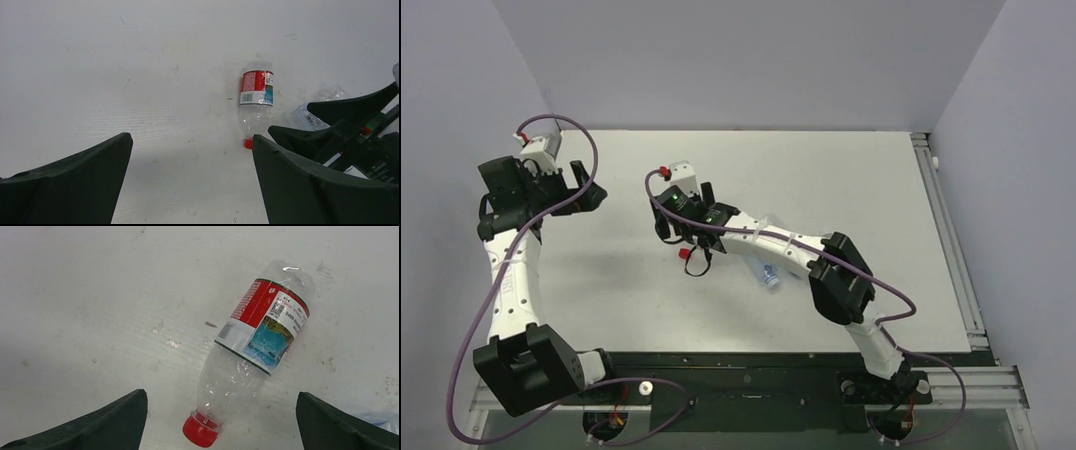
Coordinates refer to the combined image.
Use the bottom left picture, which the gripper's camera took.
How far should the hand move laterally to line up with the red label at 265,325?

right: 3.4 centimetres

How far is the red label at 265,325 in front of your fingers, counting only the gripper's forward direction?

7.5 centimetres

